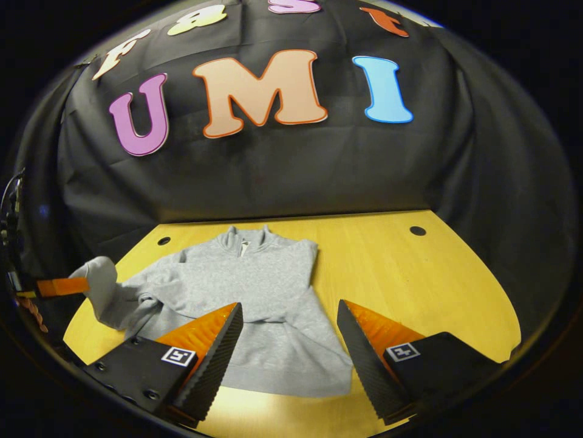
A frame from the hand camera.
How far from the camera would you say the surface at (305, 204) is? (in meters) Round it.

0.63

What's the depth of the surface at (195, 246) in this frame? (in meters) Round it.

0.53

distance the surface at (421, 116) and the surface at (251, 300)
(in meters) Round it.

0.79

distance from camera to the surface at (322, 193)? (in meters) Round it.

0.61

